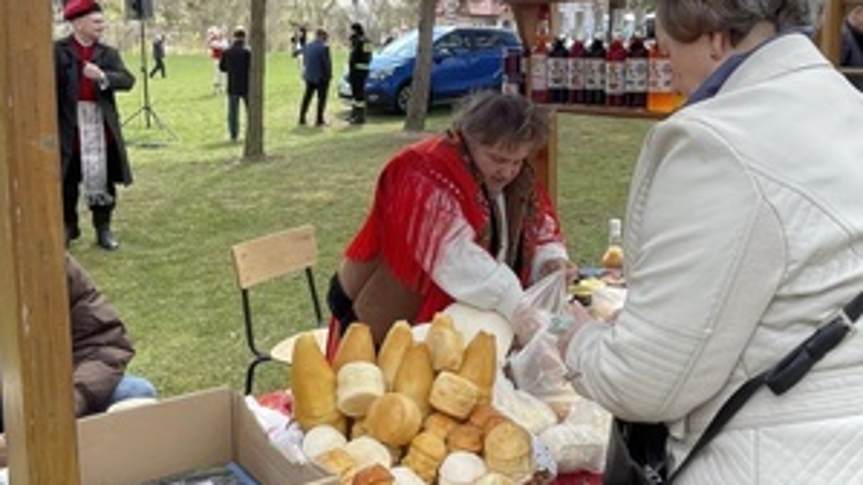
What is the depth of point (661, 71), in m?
3.065
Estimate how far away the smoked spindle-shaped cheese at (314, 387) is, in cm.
179.4
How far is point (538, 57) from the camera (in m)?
3.449
